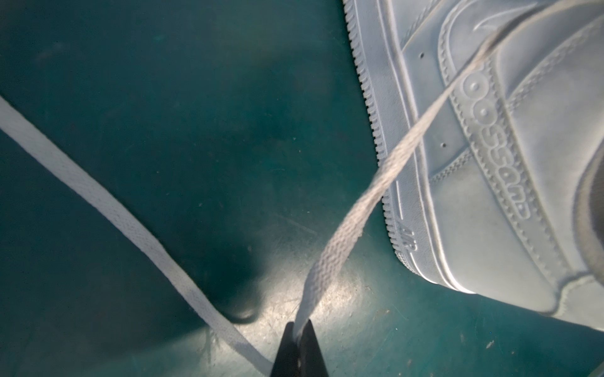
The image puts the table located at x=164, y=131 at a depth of 10 cm.
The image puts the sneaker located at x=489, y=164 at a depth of 9 cm.
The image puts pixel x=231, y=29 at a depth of 11 cm.
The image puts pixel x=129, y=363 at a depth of 10 cm.
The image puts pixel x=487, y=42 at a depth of 9 cm.
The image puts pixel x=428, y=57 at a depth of 10 cm.
